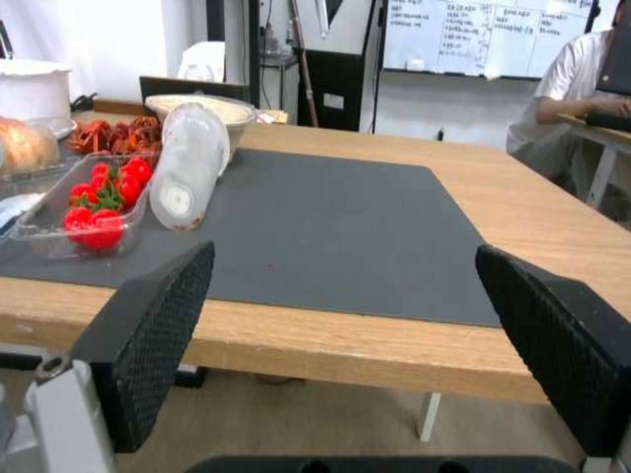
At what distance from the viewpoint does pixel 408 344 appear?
23.3 cm

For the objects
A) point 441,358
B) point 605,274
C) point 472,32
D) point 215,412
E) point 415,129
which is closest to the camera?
point 441,358

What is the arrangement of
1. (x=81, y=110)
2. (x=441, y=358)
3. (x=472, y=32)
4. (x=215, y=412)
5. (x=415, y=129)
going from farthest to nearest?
(x=415, y=129), (x=472, y=32), (x=215, y=412), (x=81, y=110), (x=441, y=358)

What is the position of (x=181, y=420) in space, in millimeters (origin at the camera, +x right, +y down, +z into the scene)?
(-444, 448, 1038)

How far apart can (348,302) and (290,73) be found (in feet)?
7.57

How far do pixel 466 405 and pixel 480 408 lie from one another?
0.162 ft

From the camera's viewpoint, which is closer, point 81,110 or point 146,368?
point 146,368

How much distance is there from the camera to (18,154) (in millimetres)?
410

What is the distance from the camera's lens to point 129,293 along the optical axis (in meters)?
0.08

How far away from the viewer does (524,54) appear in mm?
2396

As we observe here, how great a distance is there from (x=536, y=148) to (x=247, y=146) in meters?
1.68

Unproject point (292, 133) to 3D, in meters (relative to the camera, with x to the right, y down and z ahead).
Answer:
(-0.059, -0.192, 0.775)

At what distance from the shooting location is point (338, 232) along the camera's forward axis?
36.5cm

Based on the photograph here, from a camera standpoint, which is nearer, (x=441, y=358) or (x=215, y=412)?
(x=441, y=358)

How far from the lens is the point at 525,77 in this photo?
8.068ft

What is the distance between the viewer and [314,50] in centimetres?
259.9

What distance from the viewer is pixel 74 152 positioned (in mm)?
516

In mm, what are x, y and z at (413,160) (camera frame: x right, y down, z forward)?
(193, -117, 641)

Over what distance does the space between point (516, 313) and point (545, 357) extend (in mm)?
13

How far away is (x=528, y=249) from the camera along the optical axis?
1.187 ft

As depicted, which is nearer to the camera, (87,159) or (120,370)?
(120,370)

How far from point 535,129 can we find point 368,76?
1386mm

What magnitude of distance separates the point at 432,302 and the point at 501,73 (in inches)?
107.48
